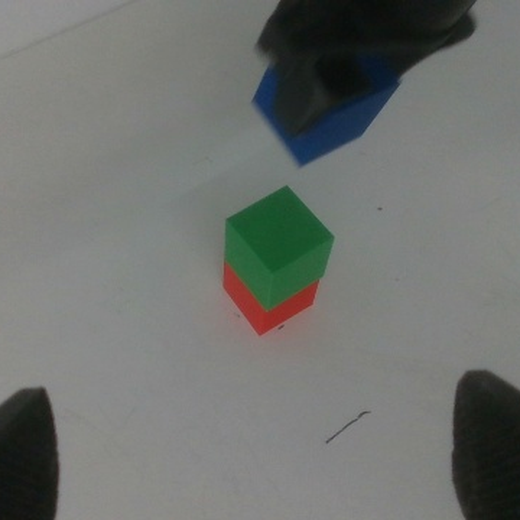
Operator: I'd like to know the width of the green cube. Report lengths in inches. Round it.
Robot: 3 in
Operator: what depth is the green cube at
Report lengths in inches. Round it.
Robot: 16 in
